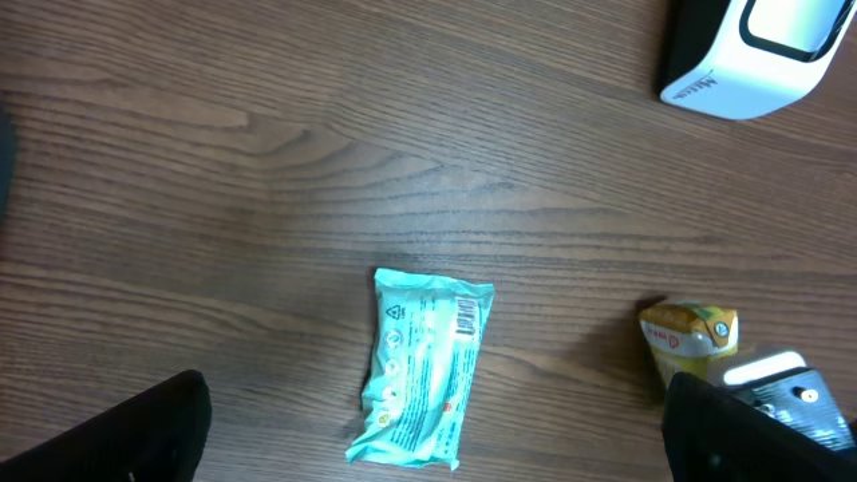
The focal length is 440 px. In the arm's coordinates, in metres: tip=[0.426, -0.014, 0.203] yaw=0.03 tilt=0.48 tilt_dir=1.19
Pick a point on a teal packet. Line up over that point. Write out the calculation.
Teal packet: at (433, 307)
Where the gripper would land: (367, 286)
Gap right in the picture: about 0.042 m
Gap up in the picture: about -0.011 m
Picture right, in the arm's axes = (cos(yaw), sin(yaw)) = (cos(0.03), sin(0.03)) = (1.000, 0.030)
Picture up, in the arm's axes = (-sin(yaw), cos(yaw)) = (-0.030, 1.000)
Move = gap right * picture right + gap up * picture up = 0.042 * (1.000, 0.030) + (-0.011) * (-0.030, 1.000) = (0.042, -0.010) m
Goal = tip + move = (0.426, -0.014) + (0.042, -0.010) = (0.468, -0.024) m
Length of the move = sqrt(0.042^2 + (-0.010)^2) = 0.043 m
Lined up before moving (within 0.02 m)? 0.043 >= 0.02, so no
